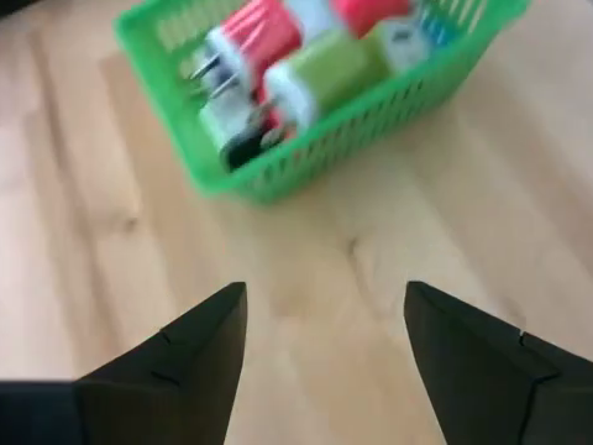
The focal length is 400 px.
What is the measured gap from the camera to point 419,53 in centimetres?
15.6

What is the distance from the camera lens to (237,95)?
0.18 m

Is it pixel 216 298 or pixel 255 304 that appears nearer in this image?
pixel 216 298

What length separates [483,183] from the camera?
187mm

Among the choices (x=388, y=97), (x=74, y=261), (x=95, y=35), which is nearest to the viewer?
(x=388, y=97)

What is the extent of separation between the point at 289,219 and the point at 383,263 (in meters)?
0.05

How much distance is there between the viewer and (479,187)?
18.7cm

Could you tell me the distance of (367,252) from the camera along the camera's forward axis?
184 mm

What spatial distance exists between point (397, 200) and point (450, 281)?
4.4cm

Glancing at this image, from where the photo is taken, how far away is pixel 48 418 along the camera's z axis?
0.04 m

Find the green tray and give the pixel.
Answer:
[326,124]

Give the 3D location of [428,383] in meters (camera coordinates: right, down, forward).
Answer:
(0.031, 0.038, 0.093)

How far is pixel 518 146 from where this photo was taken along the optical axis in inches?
7.49

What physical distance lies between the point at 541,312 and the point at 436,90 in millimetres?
104

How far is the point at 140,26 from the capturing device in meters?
0.18

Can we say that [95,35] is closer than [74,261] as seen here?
No

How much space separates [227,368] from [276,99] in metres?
0.11

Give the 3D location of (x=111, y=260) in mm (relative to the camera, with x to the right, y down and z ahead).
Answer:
(-95, 19, 205)
